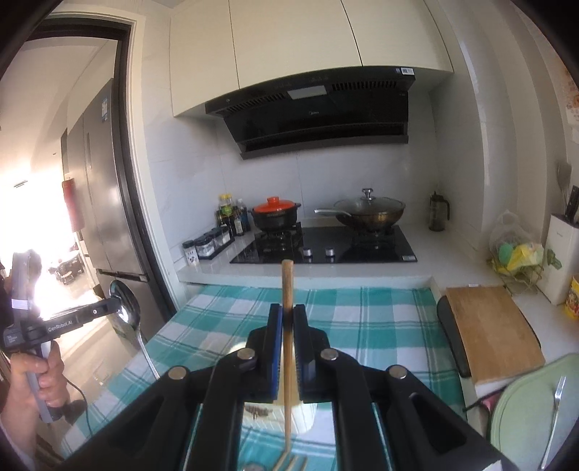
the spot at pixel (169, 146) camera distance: 85.9 cm
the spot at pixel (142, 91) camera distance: 62.7 cm
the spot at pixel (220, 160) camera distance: 127.2 cm
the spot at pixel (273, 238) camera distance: 102.1 cm
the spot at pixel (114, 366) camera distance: 130.3 cm
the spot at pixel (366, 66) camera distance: 56.5 cm
